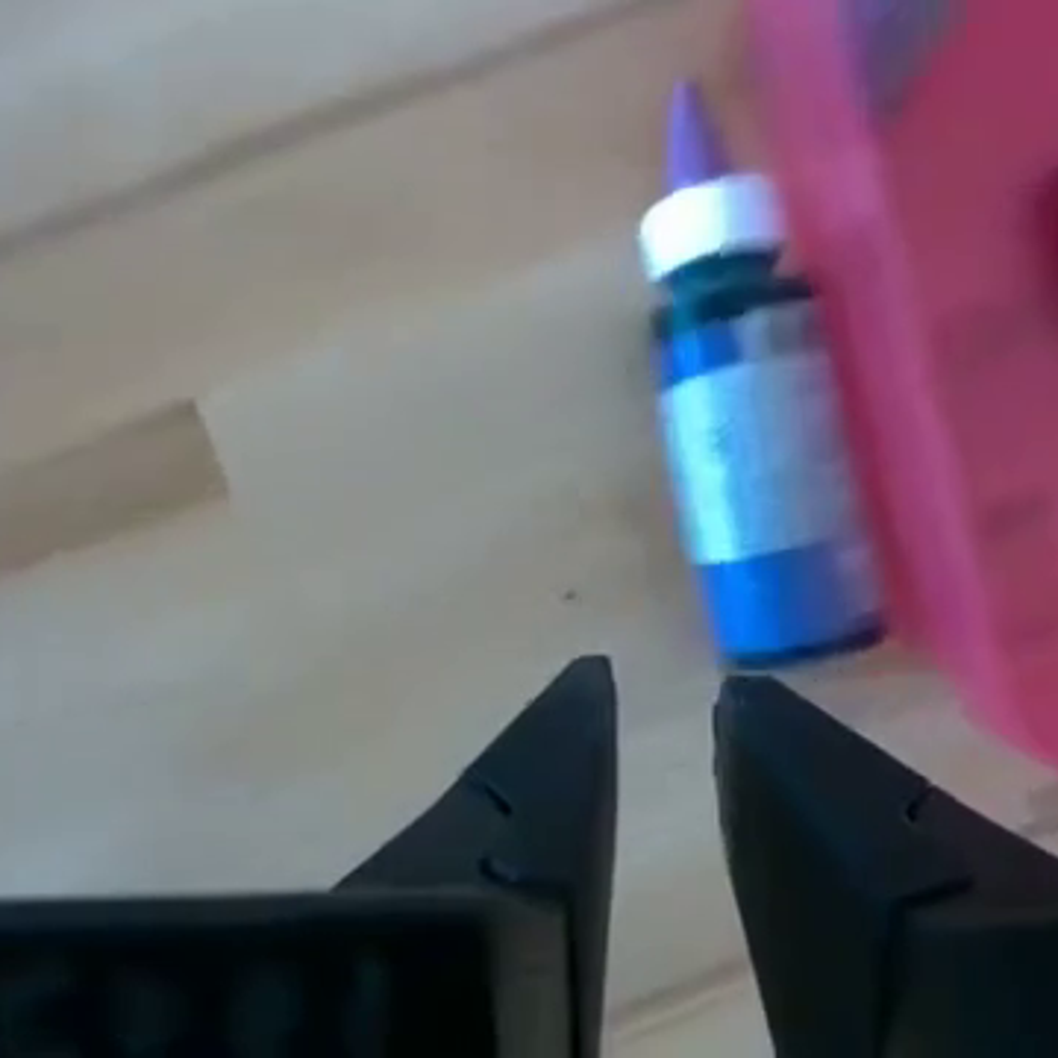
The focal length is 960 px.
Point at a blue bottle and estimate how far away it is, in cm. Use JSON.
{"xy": [756, 504], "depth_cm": 19.3}
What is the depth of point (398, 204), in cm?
21.8
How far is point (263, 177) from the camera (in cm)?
21.6
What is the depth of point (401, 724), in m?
0.217
